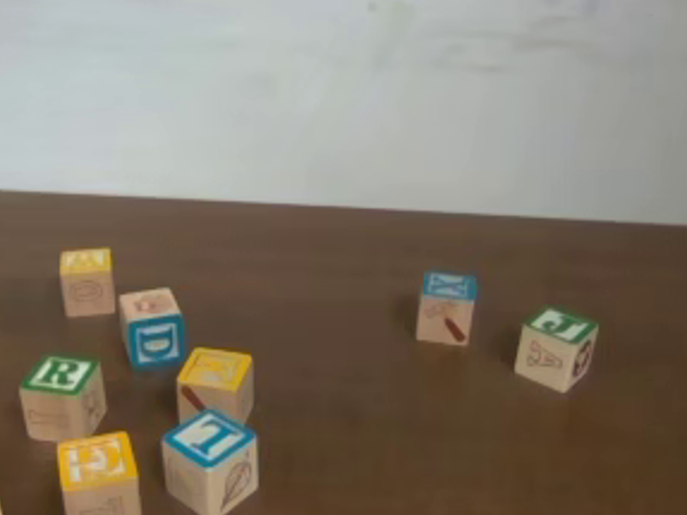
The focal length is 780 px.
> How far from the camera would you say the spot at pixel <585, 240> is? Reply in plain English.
Depth: 60.0 centimeters.
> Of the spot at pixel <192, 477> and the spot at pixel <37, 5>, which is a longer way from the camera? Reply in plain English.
The spot at pixel <37, 5> lies farther out.
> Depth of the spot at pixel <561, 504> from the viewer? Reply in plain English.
I'd estimate 34.8 centimeters.
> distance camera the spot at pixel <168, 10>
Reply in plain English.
Somewhere near 56.9 centimeters.
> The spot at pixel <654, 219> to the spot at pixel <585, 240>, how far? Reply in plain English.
~7.2 centimeters
